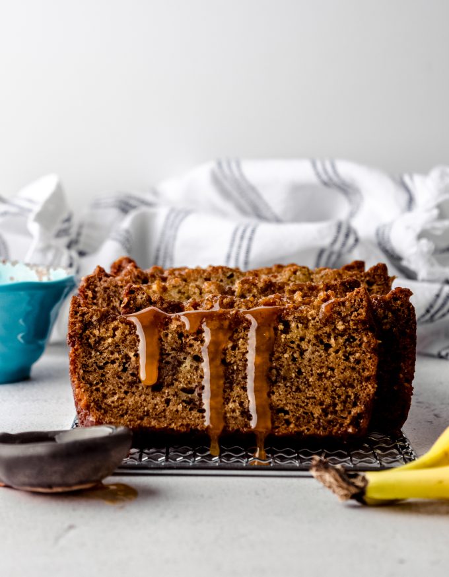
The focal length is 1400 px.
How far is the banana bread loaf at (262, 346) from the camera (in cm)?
50.9
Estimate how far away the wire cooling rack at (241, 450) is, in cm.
50.6
